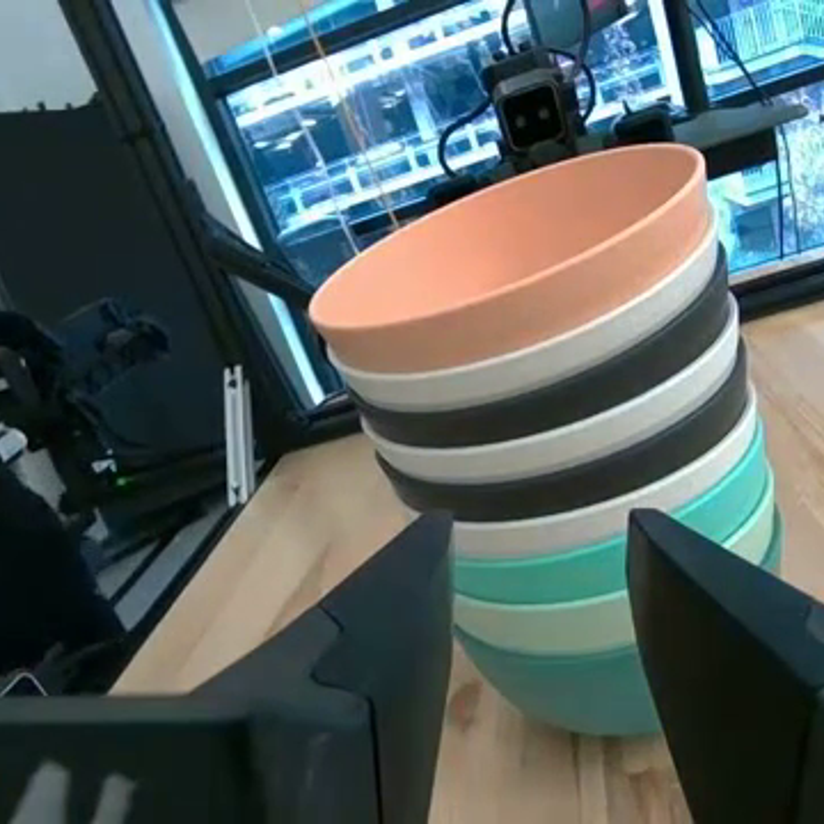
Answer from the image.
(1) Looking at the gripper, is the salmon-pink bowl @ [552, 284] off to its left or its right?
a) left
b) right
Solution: b
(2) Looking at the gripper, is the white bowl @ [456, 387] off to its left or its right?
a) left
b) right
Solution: a
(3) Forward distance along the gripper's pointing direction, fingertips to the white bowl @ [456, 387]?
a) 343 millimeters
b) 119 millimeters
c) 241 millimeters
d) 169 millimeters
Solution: b
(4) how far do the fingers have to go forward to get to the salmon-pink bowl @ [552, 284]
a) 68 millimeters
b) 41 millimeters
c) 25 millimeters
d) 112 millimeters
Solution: d
